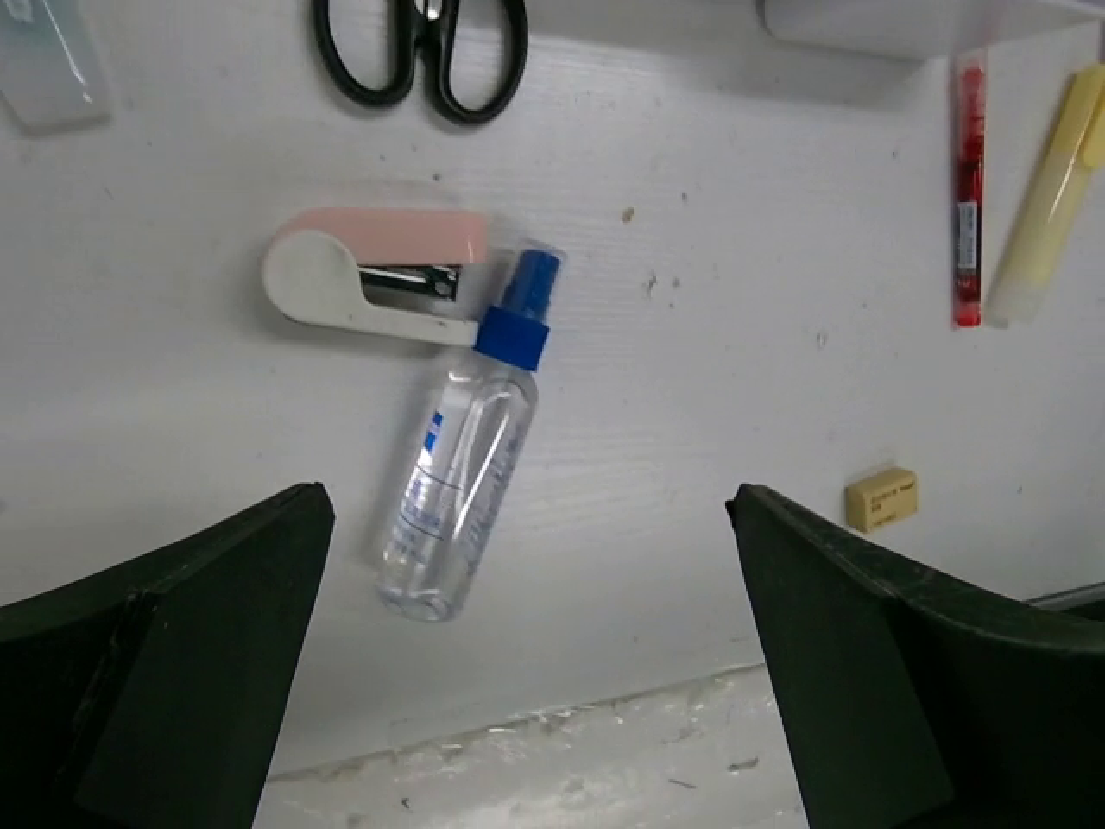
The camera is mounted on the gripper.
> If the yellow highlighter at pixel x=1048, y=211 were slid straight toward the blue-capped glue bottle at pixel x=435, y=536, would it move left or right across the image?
left
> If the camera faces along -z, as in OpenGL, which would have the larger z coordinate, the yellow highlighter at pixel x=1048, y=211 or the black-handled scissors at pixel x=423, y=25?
the black-handled scissors
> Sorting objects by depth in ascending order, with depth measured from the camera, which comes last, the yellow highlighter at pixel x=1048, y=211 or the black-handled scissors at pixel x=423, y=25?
the yellow highlighter
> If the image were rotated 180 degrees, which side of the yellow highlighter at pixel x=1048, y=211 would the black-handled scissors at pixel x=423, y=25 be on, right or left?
right
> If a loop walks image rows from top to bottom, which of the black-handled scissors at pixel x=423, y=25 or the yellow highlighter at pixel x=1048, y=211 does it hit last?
the yellow highlighter
